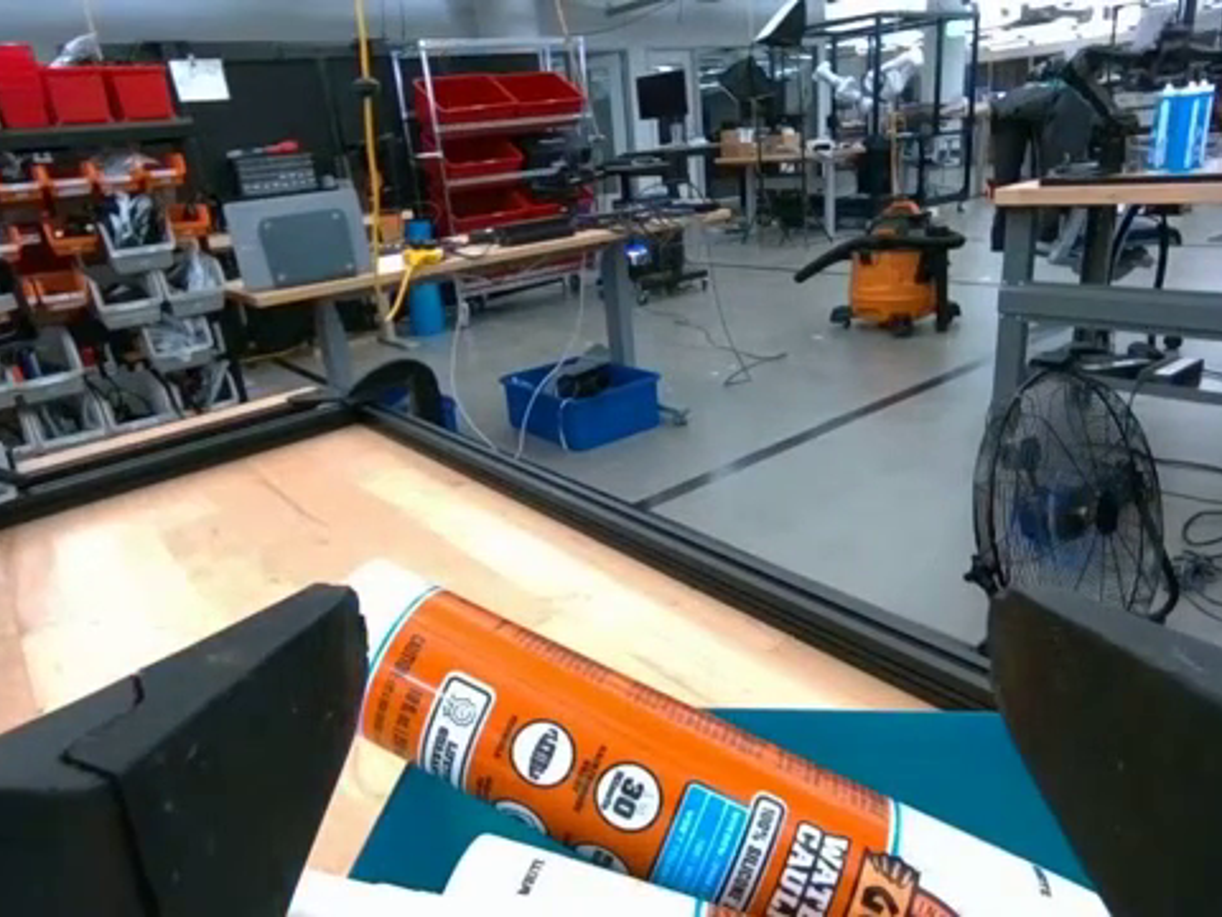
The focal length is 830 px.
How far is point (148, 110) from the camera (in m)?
1.956
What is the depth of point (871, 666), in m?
0.367
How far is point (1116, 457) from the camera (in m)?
1.583
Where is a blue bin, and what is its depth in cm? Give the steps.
Position in the image: (579, 421)
Edge pixels: (507, 407), (658, 407)
Size in the image = 658 − 507 = 151 px
Real size ≈ 55.4 cm
Depth = focal length × real size ÷ size in the image = 830 × 55.4 ÷ 151 = 304.5 cm
